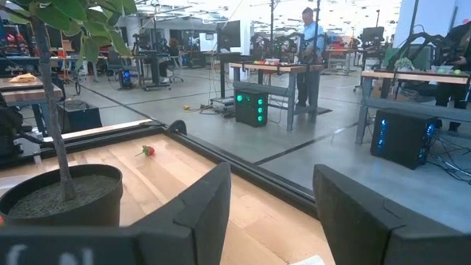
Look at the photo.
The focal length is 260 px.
<question>What distance lies between the potted plant at pixel 60,194 and the tips of the gripper in centimetres? Number only.</question>
<answer>33.0</answer>
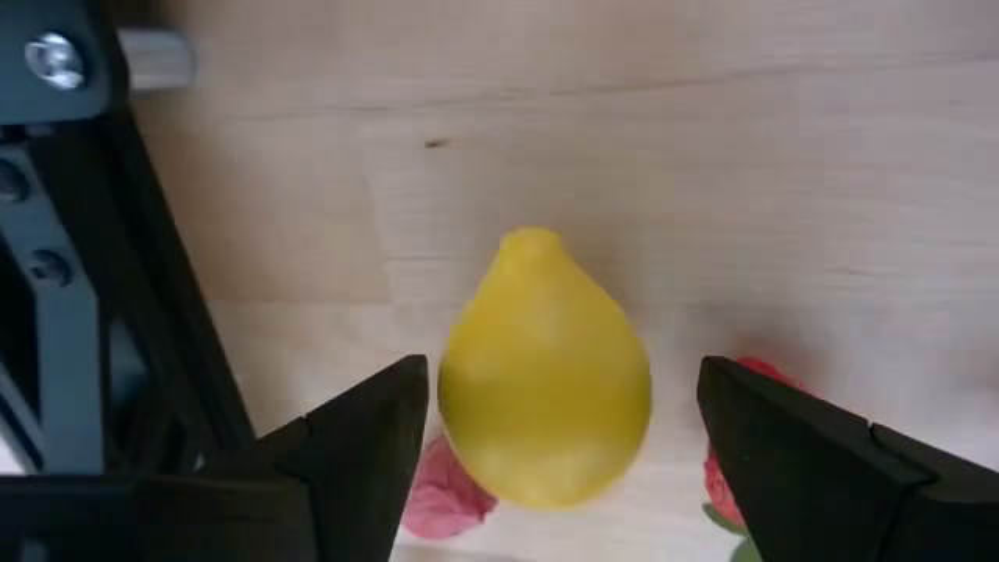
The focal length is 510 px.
<question>What distance lies between the black frame rail at pixel 78,313 and the tips of the gripper in centimetres? Number only.</question>
<answer>11.1</answer>
